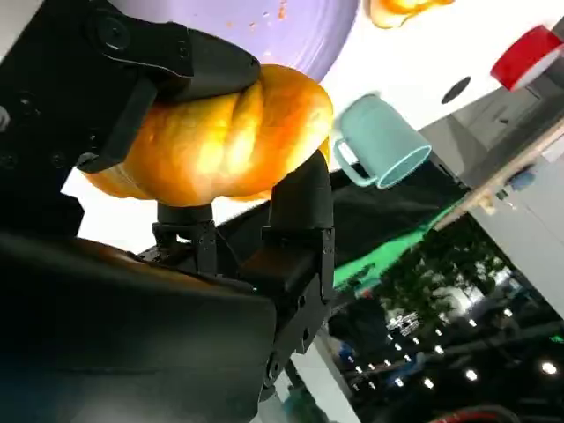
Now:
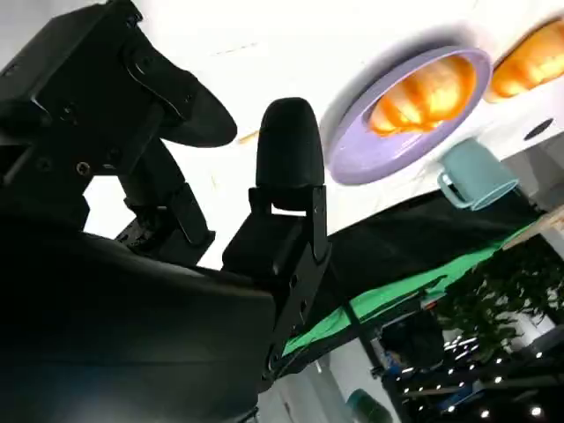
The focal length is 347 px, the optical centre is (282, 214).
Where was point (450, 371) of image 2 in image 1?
[397, 346]
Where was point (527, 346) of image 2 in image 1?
[461, 316]
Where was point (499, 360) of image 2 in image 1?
[438, 332]
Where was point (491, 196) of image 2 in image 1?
[399, 170]
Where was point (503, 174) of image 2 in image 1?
[412, 139]
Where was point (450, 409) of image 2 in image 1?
[397, 380]
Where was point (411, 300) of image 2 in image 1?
[346, 290]
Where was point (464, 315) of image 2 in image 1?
[404, 295]
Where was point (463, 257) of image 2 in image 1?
[388, 244]
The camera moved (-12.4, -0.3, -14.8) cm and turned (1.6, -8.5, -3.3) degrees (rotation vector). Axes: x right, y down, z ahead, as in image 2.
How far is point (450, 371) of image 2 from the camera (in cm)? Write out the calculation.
Same point in image 1: (397, 346)
Lens distortion: small
Without the rotation = (397, 346) rotated by (-1.6, 8.5, 3.3) degrees = (450, 374)
Shift in y = 374 − 371 = 3 px, too small to triangulate
Depth ≈ 510.7 cm
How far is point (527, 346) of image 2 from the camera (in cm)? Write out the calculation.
Same point in image 1: (461, 316)
Lens distortion: small
Without the rotation = (461, 316) rotated by (-1.6, 8.5, 3.3) degrees = (527, 350)
Shift in y = 350 − 346 = 4 px, too small to triangulate
Depth ≈ 454.9 cm
